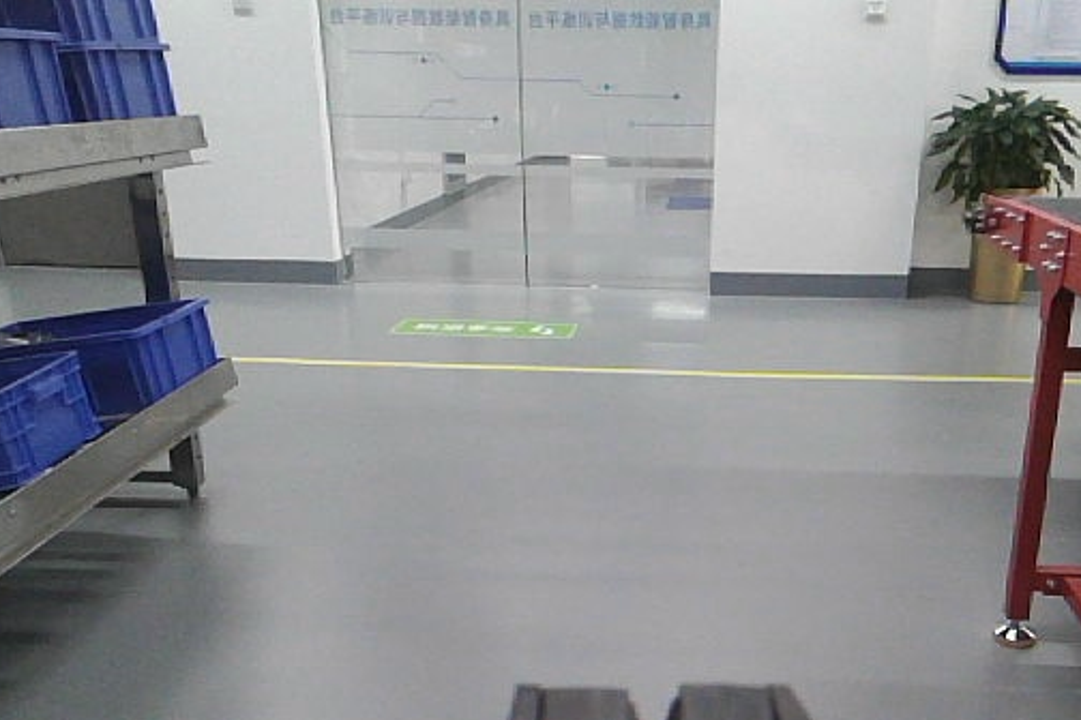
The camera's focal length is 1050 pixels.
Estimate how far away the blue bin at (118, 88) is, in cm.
190.4
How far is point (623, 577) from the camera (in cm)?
222.6
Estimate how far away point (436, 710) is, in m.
1.77
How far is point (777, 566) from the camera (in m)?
2.28
